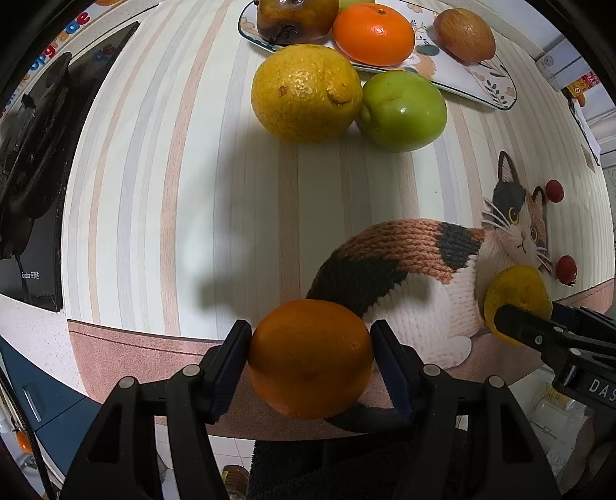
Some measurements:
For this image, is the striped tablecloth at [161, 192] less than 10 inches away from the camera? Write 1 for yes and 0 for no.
1
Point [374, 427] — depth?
Estimated at 5.6 inches.
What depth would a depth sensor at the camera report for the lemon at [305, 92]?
It's 3.5 inches away.
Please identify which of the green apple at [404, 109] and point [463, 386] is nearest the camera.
It's point [463, 386].
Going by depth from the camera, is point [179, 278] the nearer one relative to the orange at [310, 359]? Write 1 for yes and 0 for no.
0
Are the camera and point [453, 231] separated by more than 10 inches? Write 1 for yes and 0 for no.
0
